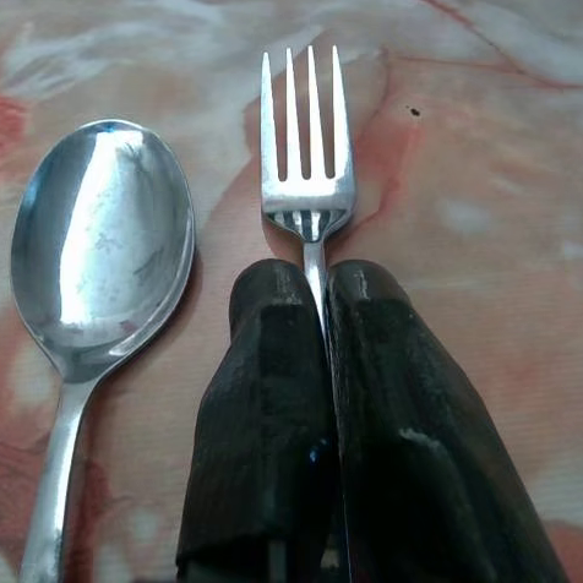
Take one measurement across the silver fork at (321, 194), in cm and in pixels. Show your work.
True span ~ 2.4 cm
Endpoints: (262, 194), (355, 194)
Apparent span = 355 - 262 = 93 px
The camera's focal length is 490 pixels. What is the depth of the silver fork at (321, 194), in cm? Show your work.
Depth = focal length * true span / apparent span = 490 * 2.4 / 93 = 12.6 cm
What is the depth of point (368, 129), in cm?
14.4
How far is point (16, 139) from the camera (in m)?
0.15
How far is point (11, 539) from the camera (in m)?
0.09
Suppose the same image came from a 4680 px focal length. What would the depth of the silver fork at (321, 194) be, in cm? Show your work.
Depth = focal length * true span / apparent span = 4680 * 2.4 / 93 = 120.8 cm
